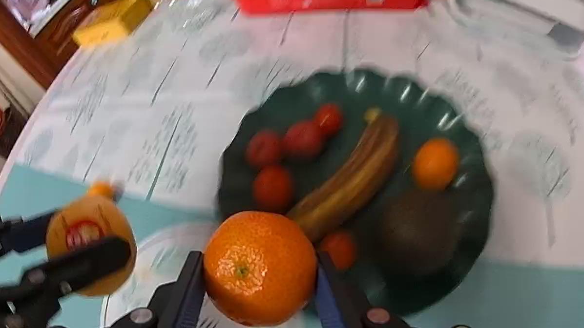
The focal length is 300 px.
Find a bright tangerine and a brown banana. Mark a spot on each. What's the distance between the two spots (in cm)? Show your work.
Bright tangerine: at (260, 267), depth ≈ 9.9 cm
Brown banana: at (348, 182), depth ≈ 21.2 cm
Difference across the image ≈ 7.1 cm
Depth difference = 21.2 - 9.9 = 11.3 cm
Distance = sqrt(difference across the image^2 + depth difference^2) = sqrt(7.1^2 + 11.3^2) = 13.3 cm
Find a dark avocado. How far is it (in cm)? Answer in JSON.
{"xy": [416, 231], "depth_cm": 16.9}
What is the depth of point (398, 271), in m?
0.181
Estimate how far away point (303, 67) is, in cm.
34.0
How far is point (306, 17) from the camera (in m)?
0.389
